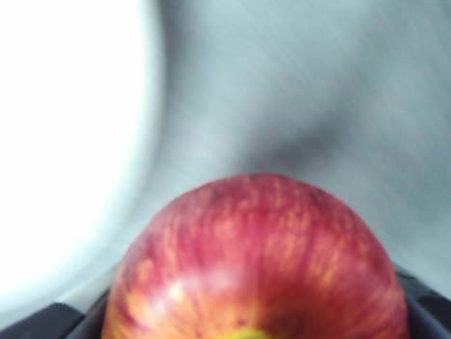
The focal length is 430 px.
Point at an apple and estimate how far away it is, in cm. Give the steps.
Location: (259, 259)
Edges: (111, 292), (403, 292)
Span in pixels = 403 - 111 = 292 px
Actual span ~ 6.4 cm
Distance from the camera = focal length * actual span / span in pixels = 430 * 6.4 / 292 = 9.4 cm
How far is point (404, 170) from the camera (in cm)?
17.0
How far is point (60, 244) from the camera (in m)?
0.176
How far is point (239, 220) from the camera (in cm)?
8.9
